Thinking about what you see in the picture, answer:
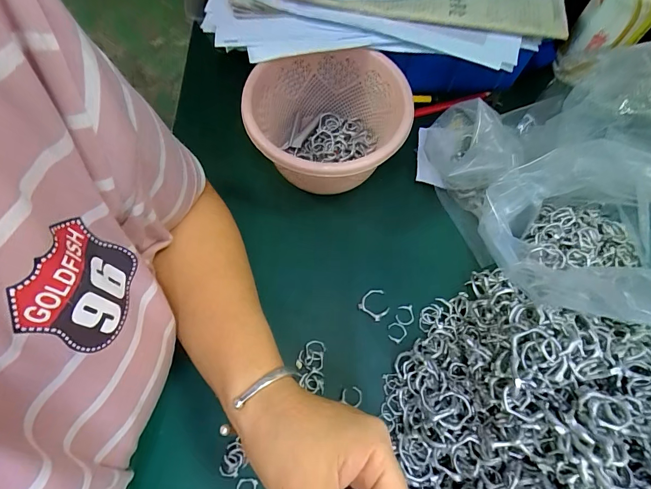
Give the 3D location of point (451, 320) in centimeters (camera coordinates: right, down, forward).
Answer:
(11.3, 6.8, 32.8)

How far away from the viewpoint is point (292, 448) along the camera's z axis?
7.41 inches

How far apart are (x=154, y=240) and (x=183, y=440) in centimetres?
16.1

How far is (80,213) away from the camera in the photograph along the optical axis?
17.4cm

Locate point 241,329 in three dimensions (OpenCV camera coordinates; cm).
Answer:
(-5.5, 5.6, 23.9)

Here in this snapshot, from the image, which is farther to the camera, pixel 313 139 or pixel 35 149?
pixel 313 139

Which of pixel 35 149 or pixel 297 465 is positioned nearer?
pixel 35 149

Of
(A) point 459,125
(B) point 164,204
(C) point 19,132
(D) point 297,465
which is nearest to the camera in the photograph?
(C) point 19,132

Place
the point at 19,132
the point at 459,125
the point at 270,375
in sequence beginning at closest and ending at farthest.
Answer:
the point at 19,132
the point at 270,375
the point at 459,125

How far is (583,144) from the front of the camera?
25.9 centimetres

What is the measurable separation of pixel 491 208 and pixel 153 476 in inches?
13.63

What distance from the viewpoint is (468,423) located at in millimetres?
267

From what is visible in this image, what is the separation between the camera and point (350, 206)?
39.3 cm

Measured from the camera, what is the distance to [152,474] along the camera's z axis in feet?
0.93

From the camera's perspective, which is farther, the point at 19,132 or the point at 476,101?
the point at 476,101

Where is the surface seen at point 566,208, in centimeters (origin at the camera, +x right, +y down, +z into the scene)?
(19.8, -2.9, 30.0)

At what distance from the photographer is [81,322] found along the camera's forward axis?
179 millimetres

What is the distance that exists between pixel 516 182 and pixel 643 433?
18.4 cm

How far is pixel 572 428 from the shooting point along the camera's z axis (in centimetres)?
21.3

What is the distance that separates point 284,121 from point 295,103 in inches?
1.19

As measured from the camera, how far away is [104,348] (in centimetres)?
19.4

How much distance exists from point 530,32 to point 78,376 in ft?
1.38

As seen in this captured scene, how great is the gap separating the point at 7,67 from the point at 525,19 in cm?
37.6
